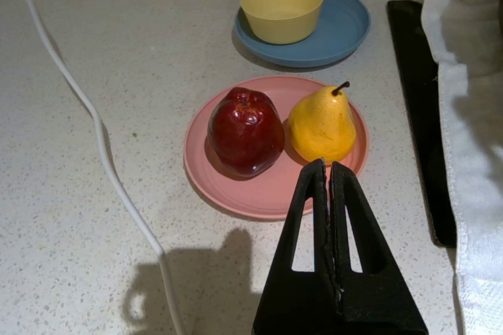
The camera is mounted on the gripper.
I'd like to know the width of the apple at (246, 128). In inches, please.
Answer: approx. 2.8 in
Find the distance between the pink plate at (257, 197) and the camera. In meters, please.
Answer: approx. 0.352 m
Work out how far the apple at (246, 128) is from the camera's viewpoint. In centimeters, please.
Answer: approx. 30.3 cm
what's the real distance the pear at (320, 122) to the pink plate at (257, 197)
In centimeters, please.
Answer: approx. 10.3 cm
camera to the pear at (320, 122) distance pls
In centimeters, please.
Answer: approx. 32.0 cm
